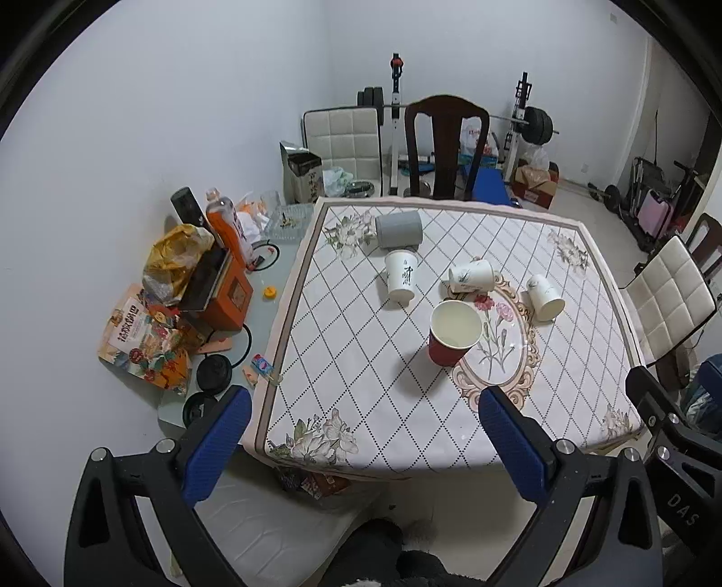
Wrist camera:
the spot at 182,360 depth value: 492 mm
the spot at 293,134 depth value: 1179 mm
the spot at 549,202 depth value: 1866 mm
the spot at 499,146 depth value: 1972 mm
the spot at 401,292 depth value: 555 mm
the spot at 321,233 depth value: 735 mm
